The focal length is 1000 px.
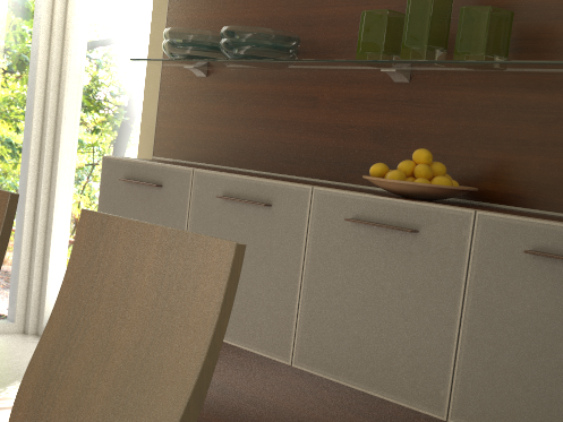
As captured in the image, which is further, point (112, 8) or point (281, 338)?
point (112, 8)

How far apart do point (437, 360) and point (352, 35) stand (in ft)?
4.20

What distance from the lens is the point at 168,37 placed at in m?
3.79

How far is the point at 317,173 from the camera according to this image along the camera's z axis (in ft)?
11.8

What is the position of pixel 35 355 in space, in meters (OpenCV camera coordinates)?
(-0.36, 0.22, 1.47)

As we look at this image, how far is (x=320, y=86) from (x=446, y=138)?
2.00 ft

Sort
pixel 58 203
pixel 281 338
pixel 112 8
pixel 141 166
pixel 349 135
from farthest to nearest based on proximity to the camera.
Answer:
pixel 58 203
pixel 112 8
pixel 141 166
pixel 349 135
pixel 281 338

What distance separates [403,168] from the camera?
2955 millimetres

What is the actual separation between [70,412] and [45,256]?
13.3ft

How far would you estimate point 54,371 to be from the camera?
1.42 meters

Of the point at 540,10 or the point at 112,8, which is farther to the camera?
the point at 112,8

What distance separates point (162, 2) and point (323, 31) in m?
1.09

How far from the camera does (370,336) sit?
2900 mm

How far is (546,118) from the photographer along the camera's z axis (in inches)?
115

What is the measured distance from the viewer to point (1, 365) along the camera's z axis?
457 cm

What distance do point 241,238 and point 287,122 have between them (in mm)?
576

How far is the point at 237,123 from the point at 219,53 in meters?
0.31

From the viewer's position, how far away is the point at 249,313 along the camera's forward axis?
3.30 meters

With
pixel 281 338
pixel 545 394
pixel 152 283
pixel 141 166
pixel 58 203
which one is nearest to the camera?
pixel 152 283

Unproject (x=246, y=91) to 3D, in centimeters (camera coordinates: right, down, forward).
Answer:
(-14, -46, 390)

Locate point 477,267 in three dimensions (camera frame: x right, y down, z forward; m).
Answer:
(0.51, 0.15, 2.64)

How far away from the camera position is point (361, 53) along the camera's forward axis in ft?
10.4

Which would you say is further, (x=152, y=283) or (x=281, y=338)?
(x=281, y=338)
